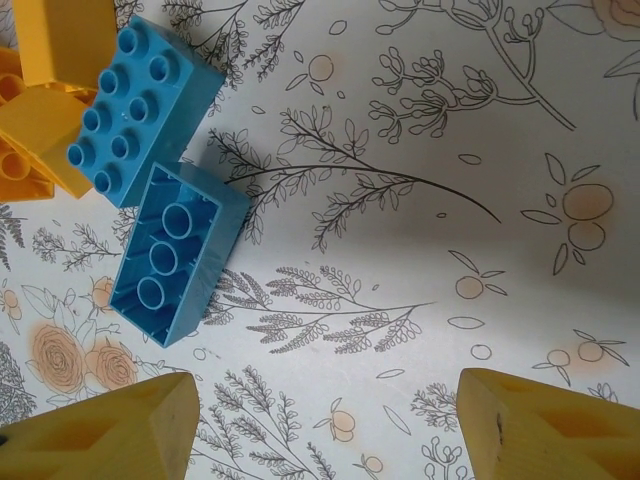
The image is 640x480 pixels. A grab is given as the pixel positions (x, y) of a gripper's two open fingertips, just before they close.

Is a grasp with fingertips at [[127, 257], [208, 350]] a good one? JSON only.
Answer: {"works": true}

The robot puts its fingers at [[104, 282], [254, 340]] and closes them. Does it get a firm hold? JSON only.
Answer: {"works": true}

